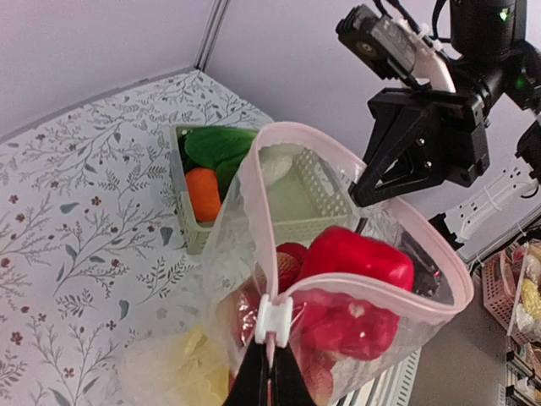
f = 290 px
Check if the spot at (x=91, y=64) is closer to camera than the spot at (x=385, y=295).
no
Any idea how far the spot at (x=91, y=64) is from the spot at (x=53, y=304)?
about 47.5 cm
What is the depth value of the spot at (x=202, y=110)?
about 64.4 cm
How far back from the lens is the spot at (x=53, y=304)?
about 27.4 cm
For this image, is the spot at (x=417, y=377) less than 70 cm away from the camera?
yes
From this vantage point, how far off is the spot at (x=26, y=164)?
about 36.6 cm
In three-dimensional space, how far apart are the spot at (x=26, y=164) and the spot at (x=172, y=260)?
about 30.9 cm
